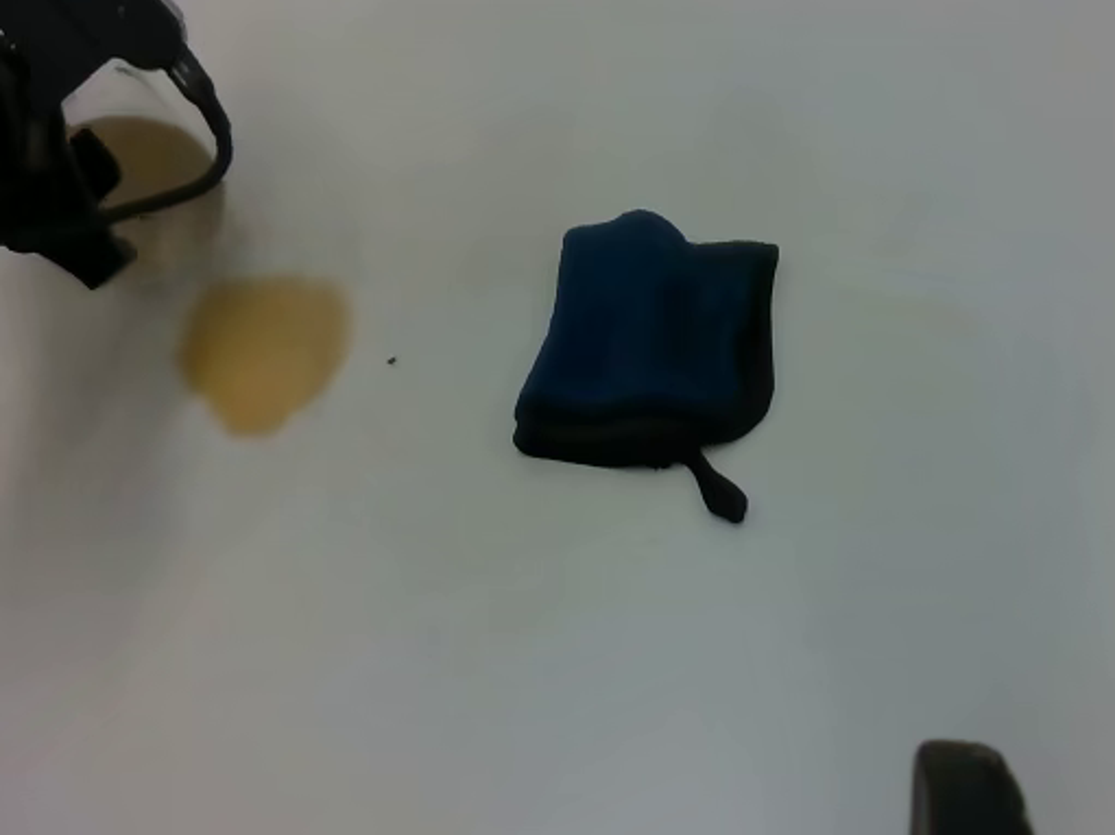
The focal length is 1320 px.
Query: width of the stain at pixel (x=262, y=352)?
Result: 7 cm
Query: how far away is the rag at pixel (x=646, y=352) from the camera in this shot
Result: 56 cm
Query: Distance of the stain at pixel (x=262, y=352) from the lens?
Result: 60 cm
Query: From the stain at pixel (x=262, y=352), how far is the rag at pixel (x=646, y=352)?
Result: 18 cm
